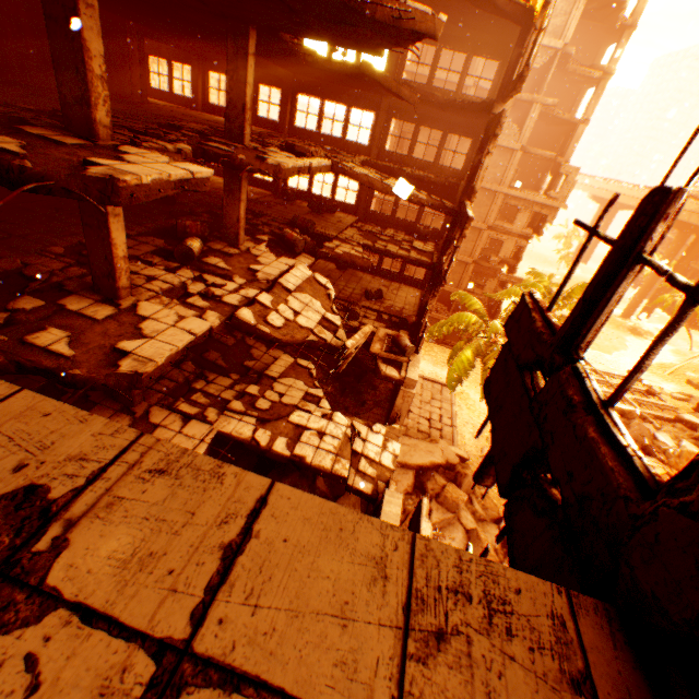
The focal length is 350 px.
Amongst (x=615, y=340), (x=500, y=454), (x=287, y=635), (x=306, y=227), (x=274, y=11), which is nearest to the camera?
(x=287, y=635)

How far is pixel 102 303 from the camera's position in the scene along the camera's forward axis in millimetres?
7234

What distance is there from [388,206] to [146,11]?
23749 mm

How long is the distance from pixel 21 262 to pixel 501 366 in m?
10.2

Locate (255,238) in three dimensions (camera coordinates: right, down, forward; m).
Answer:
(-3.46, -4.06, 12.81)

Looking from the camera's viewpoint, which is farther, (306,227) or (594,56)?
(594,56)

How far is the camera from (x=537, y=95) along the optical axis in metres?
26.5

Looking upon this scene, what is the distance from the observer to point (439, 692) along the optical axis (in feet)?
3.03

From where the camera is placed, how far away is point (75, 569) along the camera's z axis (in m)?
0.97

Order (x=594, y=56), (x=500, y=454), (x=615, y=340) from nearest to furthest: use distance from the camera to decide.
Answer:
(x=500, y=454), (x=594, y=56), (x=615, y=340)

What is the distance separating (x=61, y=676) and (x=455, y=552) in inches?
44.9

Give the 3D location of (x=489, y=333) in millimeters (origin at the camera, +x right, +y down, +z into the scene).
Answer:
(7278, -821, 18125)

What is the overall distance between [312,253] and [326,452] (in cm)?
819

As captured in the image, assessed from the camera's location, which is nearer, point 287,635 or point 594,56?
point 287,635

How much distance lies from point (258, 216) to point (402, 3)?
11.1 metres

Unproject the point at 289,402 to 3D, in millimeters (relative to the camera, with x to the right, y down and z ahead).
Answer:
(-1822, 1621, 10695)

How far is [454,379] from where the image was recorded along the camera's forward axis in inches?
789

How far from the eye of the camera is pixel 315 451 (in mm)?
9219

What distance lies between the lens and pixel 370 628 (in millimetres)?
1009

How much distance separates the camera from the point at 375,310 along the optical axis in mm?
17297

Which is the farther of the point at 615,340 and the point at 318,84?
the point at 615,340

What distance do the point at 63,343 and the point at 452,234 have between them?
43.4 ft

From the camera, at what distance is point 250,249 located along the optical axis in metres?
11.7
